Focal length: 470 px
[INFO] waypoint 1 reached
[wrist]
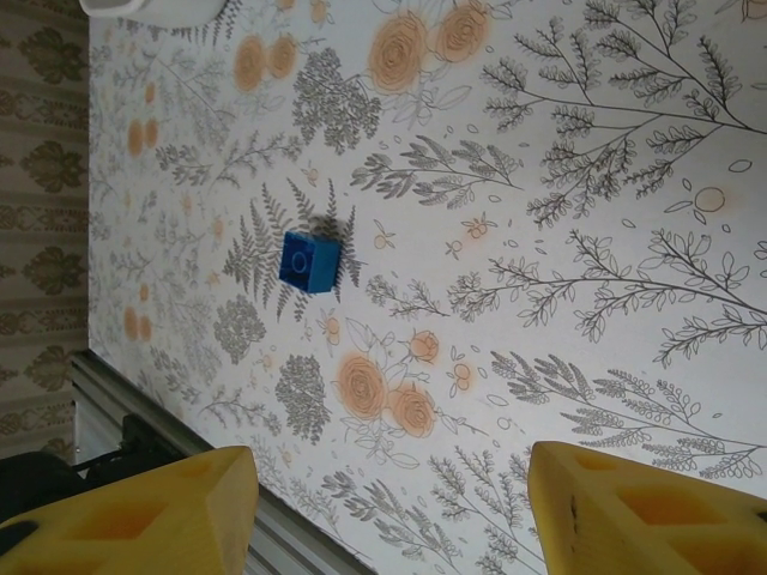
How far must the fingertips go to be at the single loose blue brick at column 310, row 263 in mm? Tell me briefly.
The single loose blue brick at column 310, row 263 is 205 mm away.
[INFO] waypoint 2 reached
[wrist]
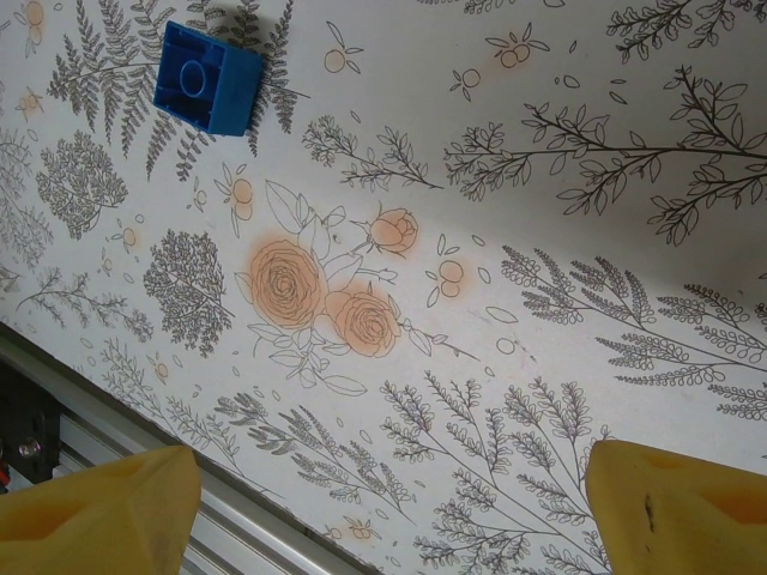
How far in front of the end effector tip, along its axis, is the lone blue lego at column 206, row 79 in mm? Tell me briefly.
About 117 mm.
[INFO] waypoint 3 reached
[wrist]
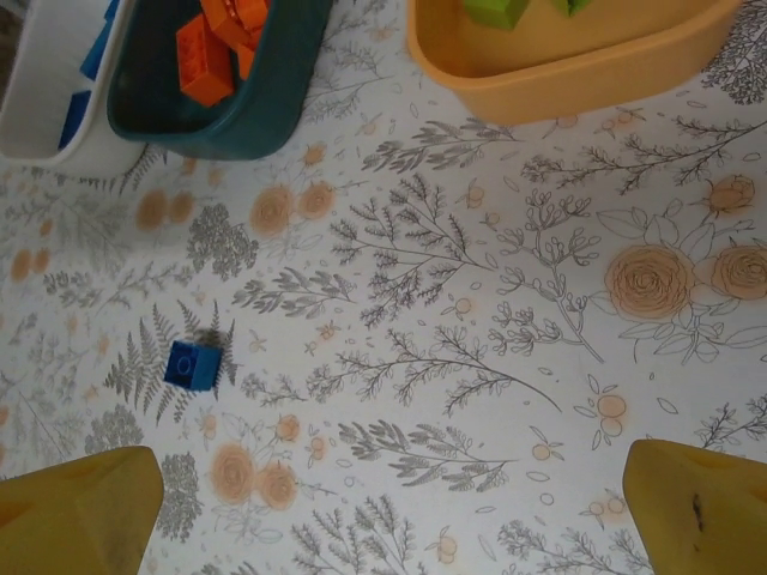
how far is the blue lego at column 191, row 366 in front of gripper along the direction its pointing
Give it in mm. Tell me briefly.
Close to 216 mm.
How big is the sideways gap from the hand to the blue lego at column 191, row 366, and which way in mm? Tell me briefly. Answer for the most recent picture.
That's 142 mm left.
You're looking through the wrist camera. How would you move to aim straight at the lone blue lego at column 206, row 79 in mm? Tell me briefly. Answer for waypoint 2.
That's 66 mm left and 69 mm up.
